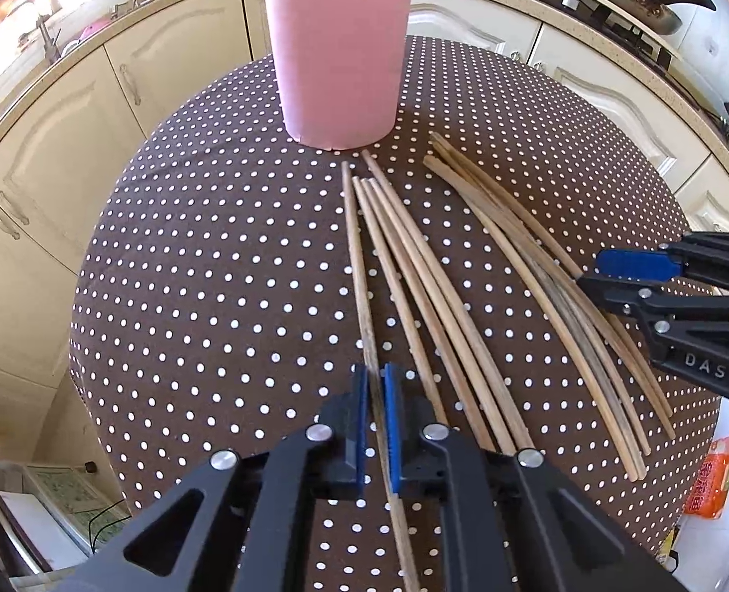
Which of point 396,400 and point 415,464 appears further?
point 396,400

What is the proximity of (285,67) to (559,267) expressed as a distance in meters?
0.198

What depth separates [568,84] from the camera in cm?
37.1

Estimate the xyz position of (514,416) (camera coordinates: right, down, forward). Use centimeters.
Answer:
(6.7, 5.5, 11.9)

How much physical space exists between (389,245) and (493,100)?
19.7cm

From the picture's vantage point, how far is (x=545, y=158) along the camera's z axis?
0.193m

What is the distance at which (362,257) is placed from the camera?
0.495 ft

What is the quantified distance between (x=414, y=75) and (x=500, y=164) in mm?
129

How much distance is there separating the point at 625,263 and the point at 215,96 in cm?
34.6

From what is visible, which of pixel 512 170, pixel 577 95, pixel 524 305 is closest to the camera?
pixel 524 305

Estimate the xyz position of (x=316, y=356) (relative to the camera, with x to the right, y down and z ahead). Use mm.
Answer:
(-21, 26, 131)

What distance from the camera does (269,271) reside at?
5.74 inches

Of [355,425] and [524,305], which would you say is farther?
[524,305]

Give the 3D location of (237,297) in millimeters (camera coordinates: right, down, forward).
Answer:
(-62, 1, 140)

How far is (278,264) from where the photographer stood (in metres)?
0.148

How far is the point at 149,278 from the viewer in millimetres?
142

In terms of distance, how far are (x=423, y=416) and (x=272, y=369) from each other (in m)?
0.071

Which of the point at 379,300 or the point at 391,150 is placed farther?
the point at 391,150

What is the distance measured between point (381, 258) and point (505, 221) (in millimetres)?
75

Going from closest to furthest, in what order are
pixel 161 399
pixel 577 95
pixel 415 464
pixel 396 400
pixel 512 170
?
1. pixel 415 464
2. pixel 396 400
3. pixel 161 399
4. pixel 512 170
5. pixel 577 95

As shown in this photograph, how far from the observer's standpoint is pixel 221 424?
116 mm

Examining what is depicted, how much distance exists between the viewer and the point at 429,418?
0.088 m

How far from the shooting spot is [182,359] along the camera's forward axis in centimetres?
12.8
